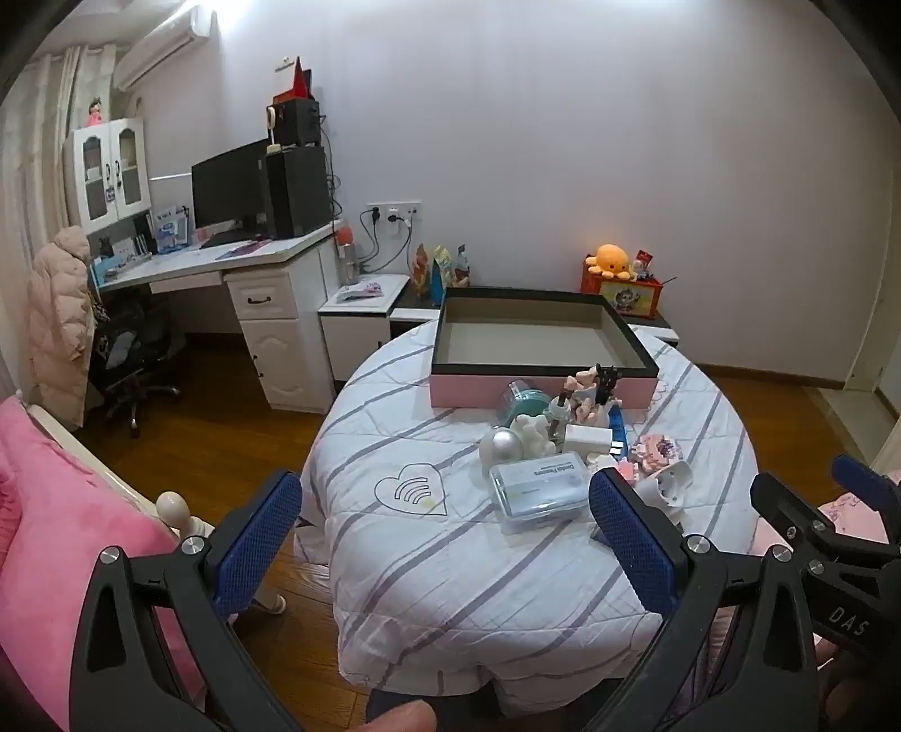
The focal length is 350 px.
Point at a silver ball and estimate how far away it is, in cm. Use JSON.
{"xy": [502, 446], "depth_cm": 31.6}
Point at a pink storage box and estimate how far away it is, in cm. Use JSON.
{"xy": [499, 337], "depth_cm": 54.5}
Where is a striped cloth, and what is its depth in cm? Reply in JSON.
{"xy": [445, 603], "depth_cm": 22.5}
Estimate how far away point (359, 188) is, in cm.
139.6
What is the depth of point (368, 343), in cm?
139.9
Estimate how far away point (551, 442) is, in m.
0.326
